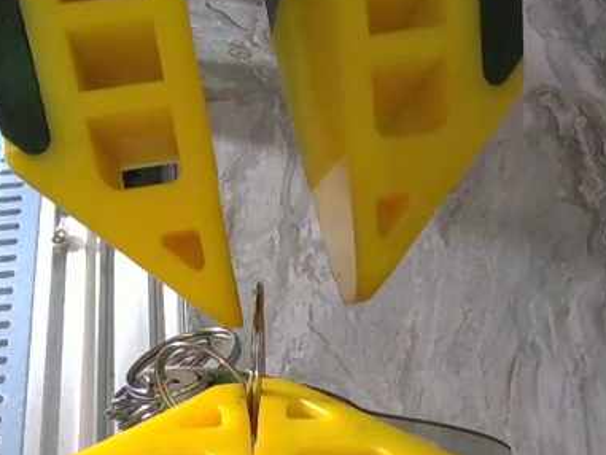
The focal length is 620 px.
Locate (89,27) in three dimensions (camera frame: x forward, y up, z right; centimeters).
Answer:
(7.4, 2.5, -2.7)

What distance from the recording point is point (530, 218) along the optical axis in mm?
416

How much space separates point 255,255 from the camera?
390mm

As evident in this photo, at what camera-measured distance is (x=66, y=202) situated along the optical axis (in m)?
0.078

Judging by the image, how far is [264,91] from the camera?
45.3cm

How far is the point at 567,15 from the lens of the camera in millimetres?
509

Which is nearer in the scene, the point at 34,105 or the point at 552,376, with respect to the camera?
the point at 34,105

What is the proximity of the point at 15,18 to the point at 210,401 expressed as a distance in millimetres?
56

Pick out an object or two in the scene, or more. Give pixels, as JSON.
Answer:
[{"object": "keyring", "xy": [255, 347]}]

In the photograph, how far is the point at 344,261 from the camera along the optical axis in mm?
95

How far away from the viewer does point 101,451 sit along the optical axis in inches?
2.84

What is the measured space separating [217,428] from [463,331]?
31.8cm

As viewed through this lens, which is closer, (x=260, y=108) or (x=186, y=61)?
(x=186, y=61)

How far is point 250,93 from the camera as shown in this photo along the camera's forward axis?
0.451 meters

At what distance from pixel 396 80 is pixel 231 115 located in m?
0.365

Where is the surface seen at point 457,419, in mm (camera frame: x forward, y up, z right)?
(353, -103, 82)

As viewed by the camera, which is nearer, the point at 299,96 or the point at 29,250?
the point at 299,96

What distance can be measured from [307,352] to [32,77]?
1.002 feet
